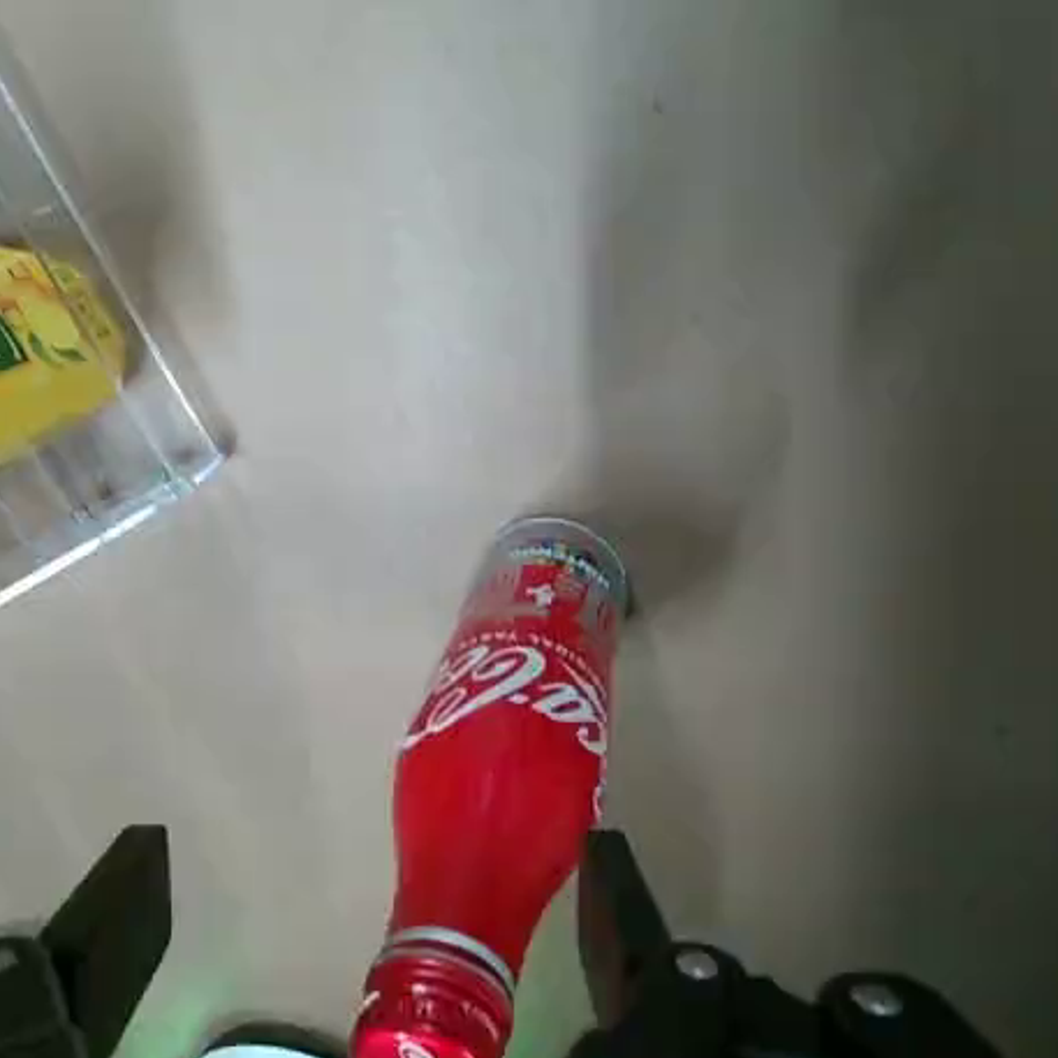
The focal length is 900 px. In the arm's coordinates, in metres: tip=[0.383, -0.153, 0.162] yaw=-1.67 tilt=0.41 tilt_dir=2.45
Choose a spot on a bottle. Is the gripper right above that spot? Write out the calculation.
Bottle: at (503, 741)
Where the gripper would land: (525, 497)
Offset right in the image ≈ 0.012 m, ignoring height (the point only appears left of the landing spot because of the viewpoint)
Offset up in the image ≈ -0.014 m
Image right, in the arm's axes = (cos(yaw), sin(yaw)) = (cos(-1.67), sin(-1.67)) = (-0.099, -0.995)
Image up, in the arm's axes = (-sin(yaw), cos(yaw)) = (0.995, -0.099)
Move = offset right · image right + offset up · image up = 0.012 · (-0.099, -0.995) + (-0.014) · (0.995, -0.099) = (-0.015, -0.011) m
Target = tip + move = (0.383, -0.153) + (-0.015, -0.011) = (0.368, -0.164) m
Length of the move = √((-0.015)² + (-0.011)²) = 0.019 m
Lined up (within 0.02 m)? 0.019 < 0.02, so yes
